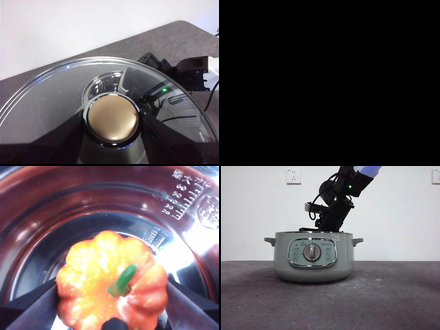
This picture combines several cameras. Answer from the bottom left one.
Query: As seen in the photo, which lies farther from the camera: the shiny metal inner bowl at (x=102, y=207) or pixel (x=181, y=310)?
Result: The shiny metal inner bowl at (x=102, y=207).
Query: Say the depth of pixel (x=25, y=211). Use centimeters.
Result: 13 centimeters.
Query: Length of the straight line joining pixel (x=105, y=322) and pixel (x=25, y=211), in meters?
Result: 0.11 meters.
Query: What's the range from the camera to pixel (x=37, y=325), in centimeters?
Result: 9 centimeters.
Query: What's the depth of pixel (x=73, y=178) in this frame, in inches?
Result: 5 inches.
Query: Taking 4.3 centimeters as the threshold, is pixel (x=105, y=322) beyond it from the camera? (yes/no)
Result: Yes.
